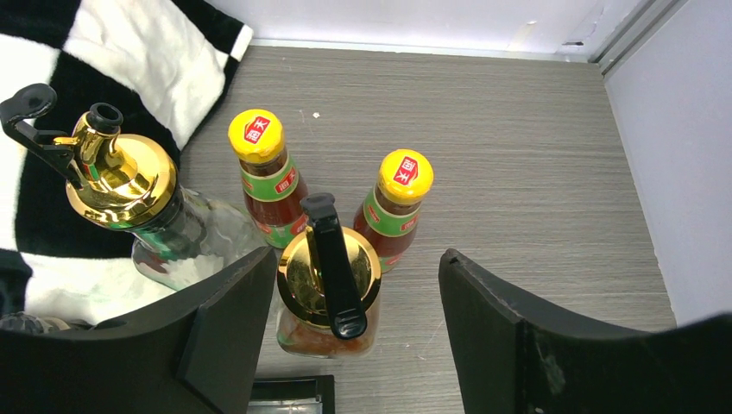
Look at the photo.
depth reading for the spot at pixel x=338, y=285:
9.4 cm
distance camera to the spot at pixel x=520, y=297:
9.2 cm
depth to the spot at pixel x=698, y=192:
41.2 cm
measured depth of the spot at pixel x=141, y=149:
13.1 cm
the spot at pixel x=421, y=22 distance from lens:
49.0 cm
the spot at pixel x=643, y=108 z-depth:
48.6 cm
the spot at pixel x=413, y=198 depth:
22.1 cm
